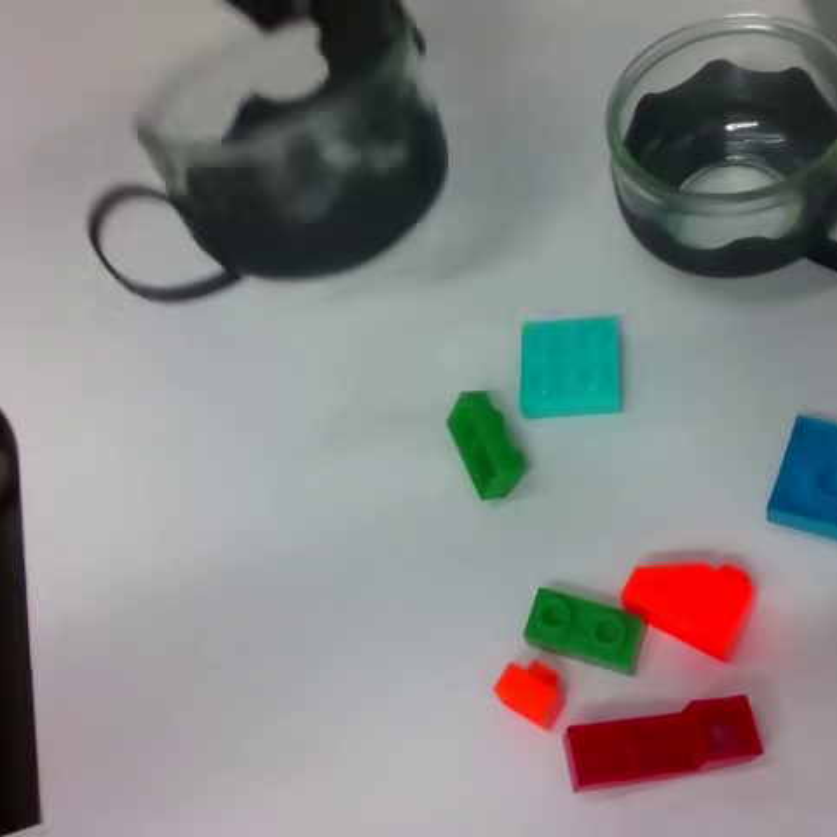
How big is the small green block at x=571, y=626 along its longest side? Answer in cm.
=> 3 centimeters
